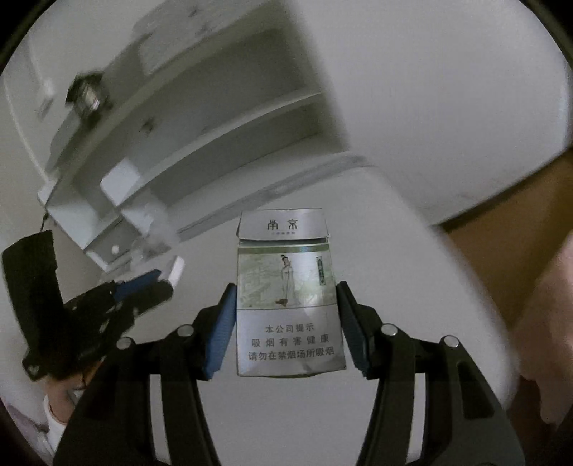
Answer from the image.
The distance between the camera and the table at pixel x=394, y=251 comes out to 8.2 inches.
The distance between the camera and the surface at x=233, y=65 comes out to 14.0 inches.
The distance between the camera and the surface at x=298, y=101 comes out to 13.4 inches.
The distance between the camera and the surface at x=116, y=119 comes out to 13.7 inches.
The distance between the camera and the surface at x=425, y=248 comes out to 7.6 inches.
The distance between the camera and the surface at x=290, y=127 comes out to 18.6 inches.
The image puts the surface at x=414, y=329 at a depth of 5.8 inches.
